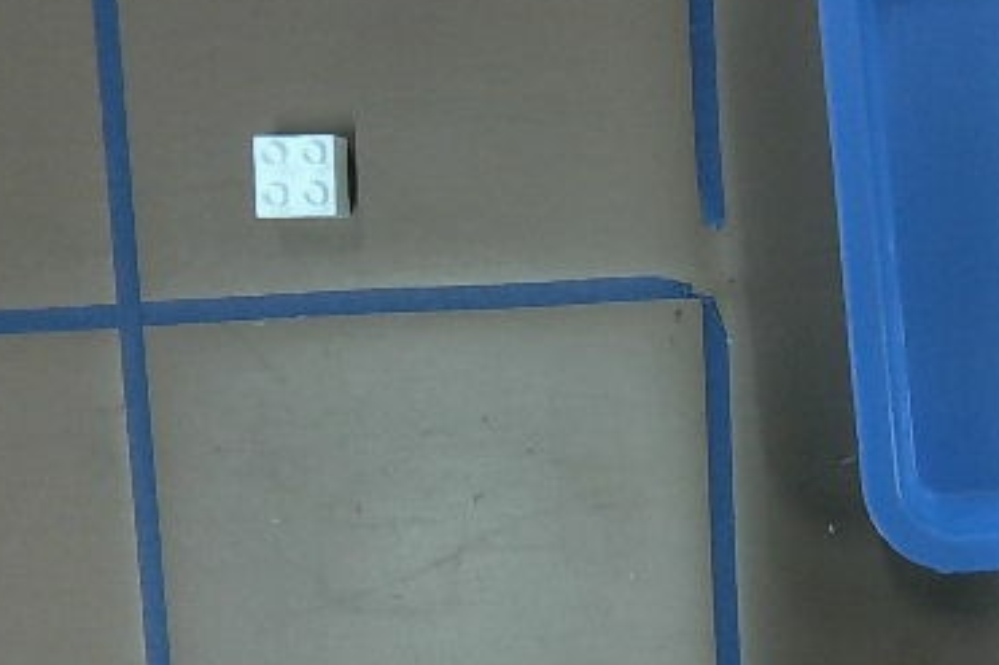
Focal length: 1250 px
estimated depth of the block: 49.7 cm.
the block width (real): 3.7 cm.
